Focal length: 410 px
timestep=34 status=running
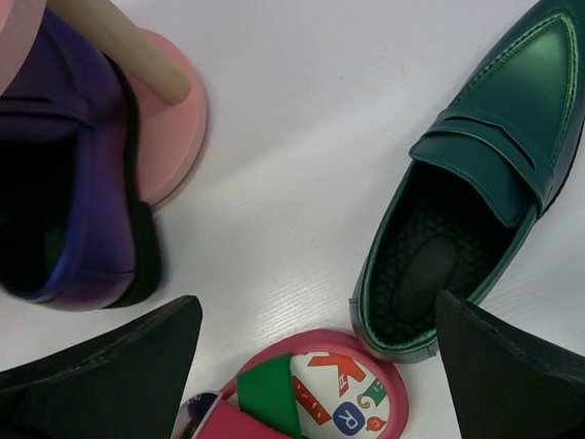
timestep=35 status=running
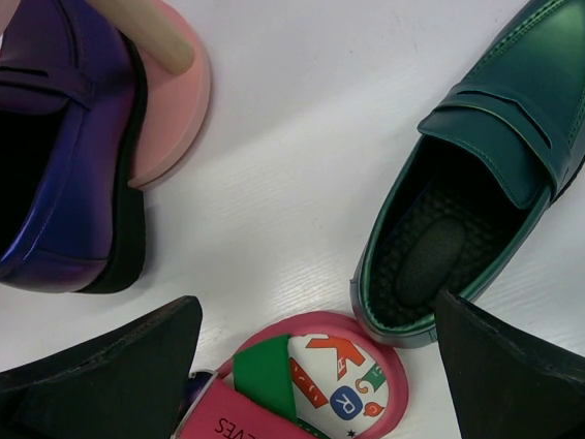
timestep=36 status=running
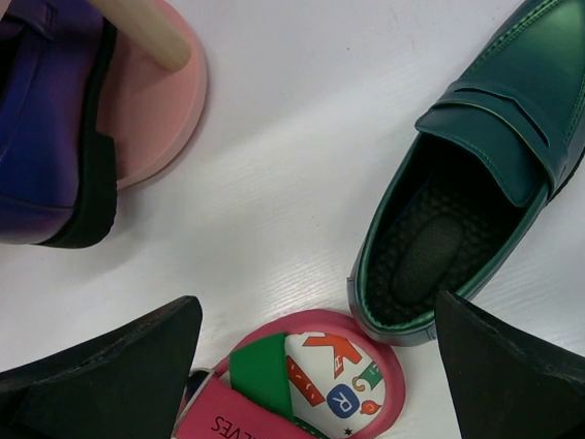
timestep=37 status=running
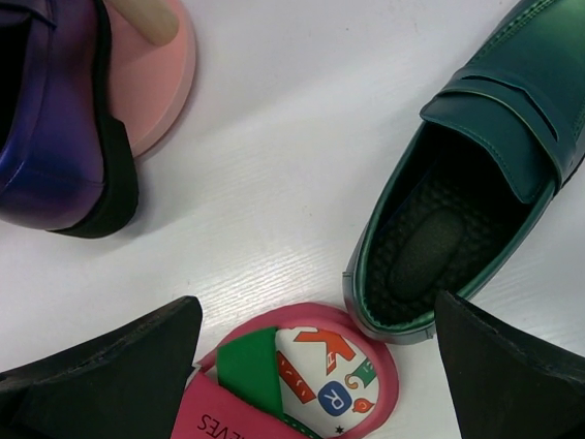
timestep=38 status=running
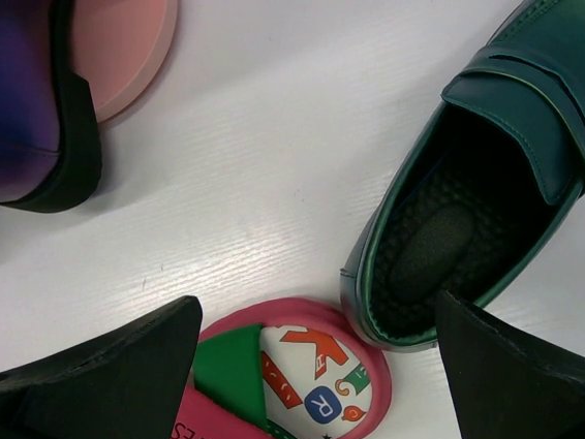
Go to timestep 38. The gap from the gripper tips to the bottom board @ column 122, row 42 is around 10 inches.
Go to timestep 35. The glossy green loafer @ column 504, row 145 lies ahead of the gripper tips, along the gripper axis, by 4 inches.
